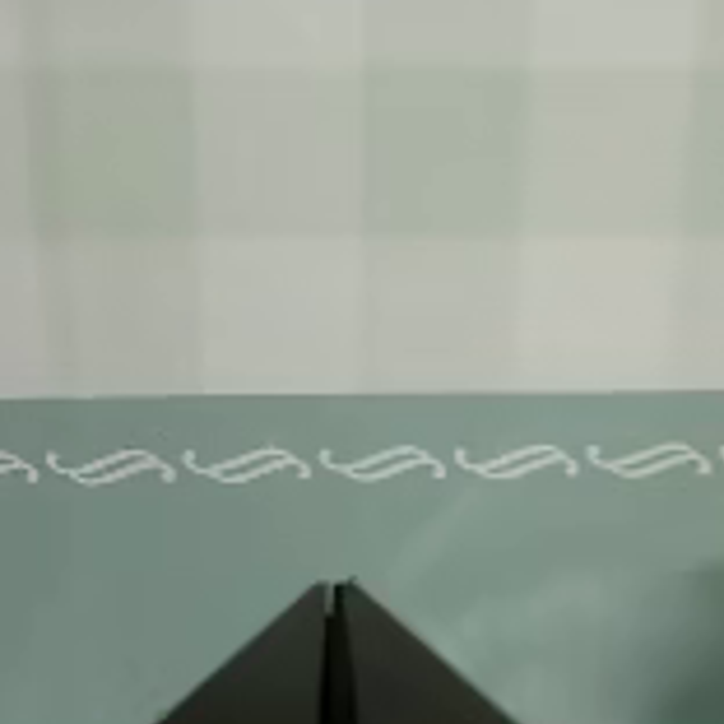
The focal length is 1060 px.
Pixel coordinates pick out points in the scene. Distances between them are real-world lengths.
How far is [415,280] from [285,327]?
3.7 cm

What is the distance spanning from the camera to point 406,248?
282 mm

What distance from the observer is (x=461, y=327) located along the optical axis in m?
0.289

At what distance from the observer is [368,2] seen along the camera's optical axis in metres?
0.265

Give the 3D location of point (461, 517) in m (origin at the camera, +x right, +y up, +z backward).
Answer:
(0.028, -0.044, -0.301)

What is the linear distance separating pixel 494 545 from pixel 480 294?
2.87 inches

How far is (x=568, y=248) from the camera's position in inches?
11.25

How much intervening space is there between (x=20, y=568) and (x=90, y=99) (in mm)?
129

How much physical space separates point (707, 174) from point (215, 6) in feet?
0.435

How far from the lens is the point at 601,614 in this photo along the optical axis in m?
0.310

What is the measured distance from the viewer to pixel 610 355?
0.294 meters

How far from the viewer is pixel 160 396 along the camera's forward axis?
28.5 centimetres

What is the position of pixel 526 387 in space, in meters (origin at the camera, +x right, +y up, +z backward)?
(0.045, -0.007, -0.294)

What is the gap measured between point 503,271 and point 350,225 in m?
0.043

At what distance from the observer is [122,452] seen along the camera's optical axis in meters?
0.288

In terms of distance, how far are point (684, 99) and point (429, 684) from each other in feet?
0.614

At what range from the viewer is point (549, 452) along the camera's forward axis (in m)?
0.299

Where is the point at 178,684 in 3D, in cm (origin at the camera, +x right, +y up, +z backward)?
(-5.3, -9.4, -30.4)
